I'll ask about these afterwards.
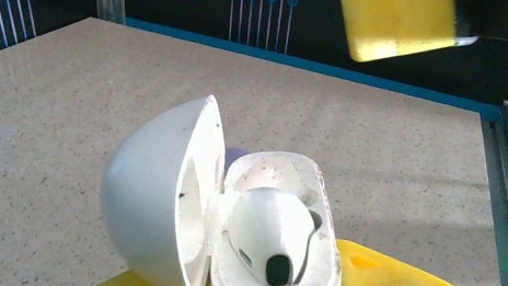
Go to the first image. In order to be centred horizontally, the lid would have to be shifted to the right.
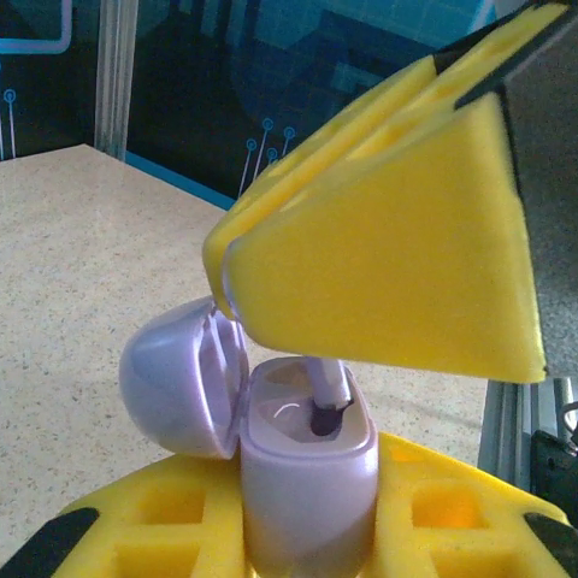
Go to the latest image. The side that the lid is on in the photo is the left.
